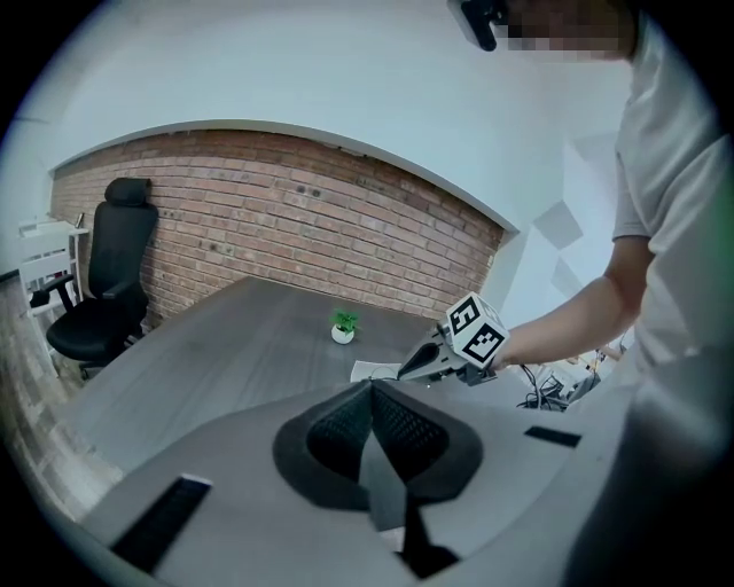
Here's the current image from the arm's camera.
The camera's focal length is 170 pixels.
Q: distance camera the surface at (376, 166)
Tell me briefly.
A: It's 27.2 inches away.
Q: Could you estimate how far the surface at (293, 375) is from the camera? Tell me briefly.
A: It's roughly 12.6 inches from the lens.
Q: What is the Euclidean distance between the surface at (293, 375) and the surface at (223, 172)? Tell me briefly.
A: It comes to 37.8 inches.
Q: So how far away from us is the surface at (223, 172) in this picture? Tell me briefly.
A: 22.9 inches.
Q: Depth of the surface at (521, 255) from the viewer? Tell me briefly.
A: Approximately 29.1 inches.
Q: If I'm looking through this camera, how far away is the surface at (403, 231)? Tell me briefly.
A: 31.6 inches from the camera.
